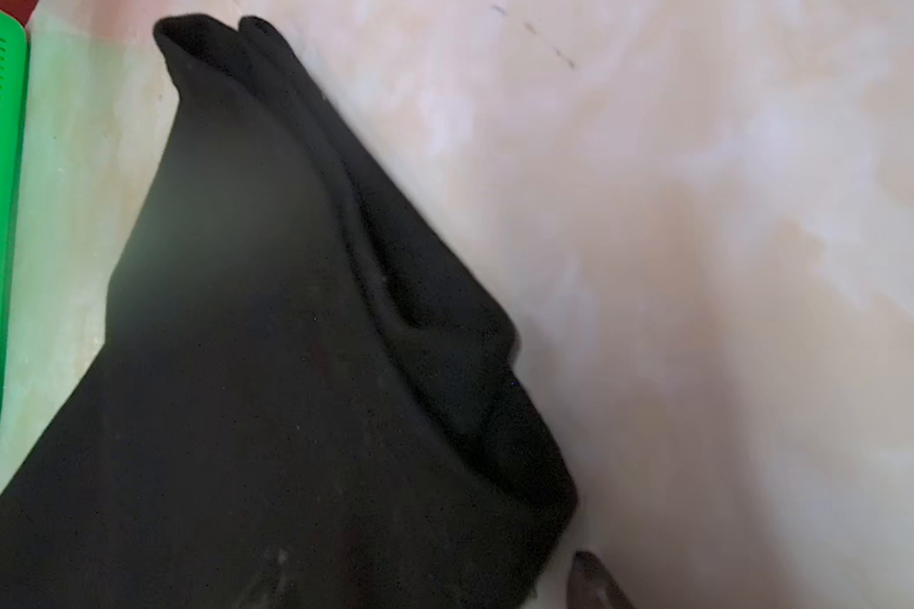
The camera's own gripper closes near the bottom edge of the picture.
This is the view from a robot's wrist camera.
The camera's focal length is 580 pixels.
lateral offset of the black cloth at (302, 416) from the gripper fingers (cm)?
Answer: 3.2 cm left to line up with the black cloth at (302, 416).
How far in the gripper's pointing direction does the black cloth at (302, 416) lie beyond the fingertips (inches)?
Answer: The black cloth at (302, 416): 1.8 in.
